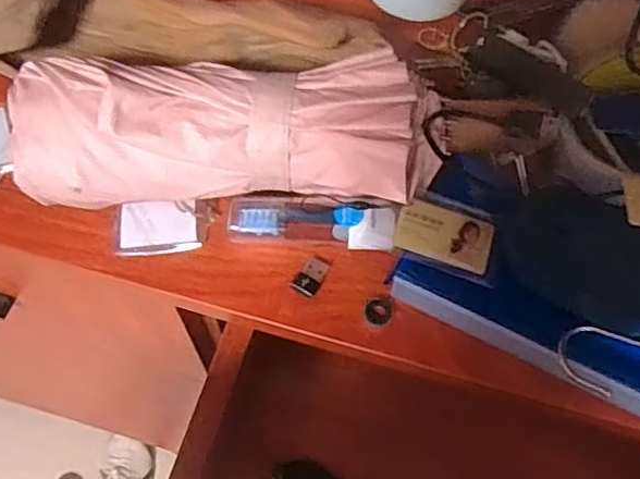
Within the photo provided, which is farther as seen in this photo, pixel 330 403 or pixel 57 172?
pixel 330 403

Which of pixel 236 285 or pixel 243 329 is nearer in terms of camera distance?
pixel 236 285

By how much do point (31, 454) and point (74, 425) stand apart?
3.56 inches

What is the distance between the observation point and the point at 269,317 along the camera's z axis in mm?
344

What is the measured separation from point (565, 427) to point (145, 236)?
35.1cm

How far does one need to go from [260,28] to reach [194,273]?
14.1cm

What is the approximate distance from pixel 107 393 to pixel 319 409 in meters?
1.04

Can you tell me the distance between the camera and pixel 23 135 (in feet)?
1.06

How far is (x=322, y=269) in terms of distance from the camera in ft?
1.16

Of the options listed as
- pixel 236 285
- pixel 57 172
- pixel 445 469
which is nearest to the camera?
pixel 57 172

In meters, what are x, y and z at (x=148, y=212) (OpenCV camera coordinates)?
(-0.100, -0.016, 0.368)

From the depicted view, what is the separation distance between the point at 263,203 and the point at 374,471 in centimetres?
25.8

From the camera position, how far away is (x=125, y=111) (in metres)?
0.31

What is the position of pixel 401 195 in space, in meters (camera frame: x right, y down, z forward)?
(0.041, -0.022, 0.320)

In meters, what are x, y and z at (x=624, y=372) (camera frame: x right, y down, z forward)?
(0.152, 0.066, 0.316)

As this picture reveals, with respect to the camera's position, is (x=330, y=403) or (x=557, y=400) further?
(x=330, y=403)

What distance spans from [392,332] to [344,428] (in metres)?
0.19

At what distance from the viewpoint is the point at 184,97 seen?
1.043 feet

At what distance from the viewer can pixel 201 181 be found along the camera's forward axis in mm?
331

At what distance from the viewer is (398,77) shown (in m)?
0.33

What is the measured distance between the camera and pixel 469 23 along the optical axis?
424mm

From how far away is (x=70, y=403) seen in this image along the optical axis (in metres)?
1.38

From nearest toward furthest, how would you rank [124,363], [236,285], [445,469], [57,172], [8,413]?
[57,172] < [236,285] < [445,469] < [8,413] < [124,363]
